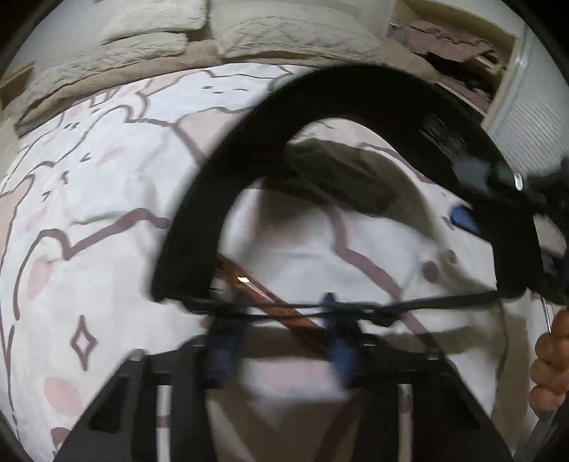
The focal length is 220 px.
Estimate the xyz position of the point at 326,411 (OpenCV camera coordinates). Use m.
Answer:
(0.023, 0.088, 0.089)

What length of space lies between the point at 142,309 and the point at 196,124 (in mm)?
228

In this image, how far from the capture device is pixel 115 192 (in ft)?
0.51

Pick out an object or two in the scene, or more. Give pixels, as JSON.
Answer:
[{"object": "wide padded band", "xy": [319, 117]}, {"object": "patterned bed cover", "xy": [89, 213]}]

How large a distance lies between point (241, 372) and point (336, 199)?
14.8 cm

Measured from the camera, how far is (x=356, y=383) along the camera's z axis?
60 mm

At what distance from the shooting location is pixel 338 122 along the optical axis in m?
0.28

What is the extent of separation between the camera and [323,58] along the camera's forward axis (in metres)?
0.53

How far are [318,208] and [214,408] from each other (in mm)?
154

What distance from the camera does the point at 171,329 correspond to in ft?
0.34

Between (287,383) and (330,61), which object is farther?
(330,61)

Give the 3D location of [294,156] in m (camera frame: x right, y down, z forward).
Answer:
(0.012, -0.089, 0.211)

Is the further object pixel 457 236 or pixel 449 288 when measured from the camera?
pixel 457 236

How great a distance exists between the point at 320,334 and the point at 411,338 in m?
0.06

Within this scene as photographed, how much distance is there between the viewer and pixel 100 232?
5.14 inches

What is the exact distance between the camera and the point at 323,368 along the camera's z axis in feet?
0.34

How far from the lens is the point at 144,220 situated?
0.14 meters

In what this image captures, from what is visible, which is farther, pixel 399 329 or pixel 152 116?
pixel 152 116
